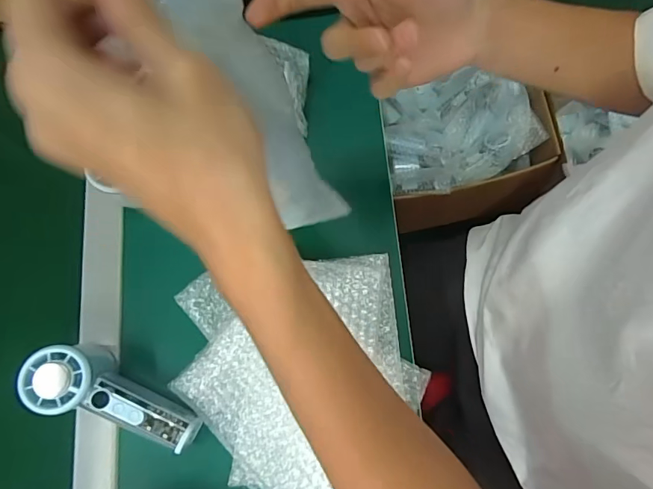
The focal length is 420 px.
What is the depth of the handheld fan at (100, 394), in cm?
38.8
